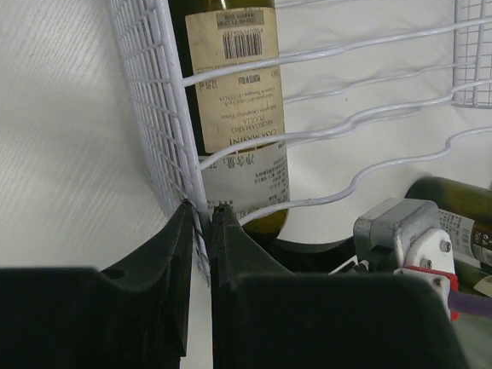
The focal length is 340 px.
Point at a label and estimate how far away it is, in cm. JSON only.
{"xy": [248, 181], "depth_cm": 20.5}
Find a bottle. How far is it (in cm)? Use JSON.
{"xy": [223, 27], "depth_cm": 17.7}
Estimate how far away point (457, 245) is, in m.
0.342
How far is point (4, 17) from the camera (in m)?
0.216
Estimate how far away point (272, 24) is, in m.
0.188
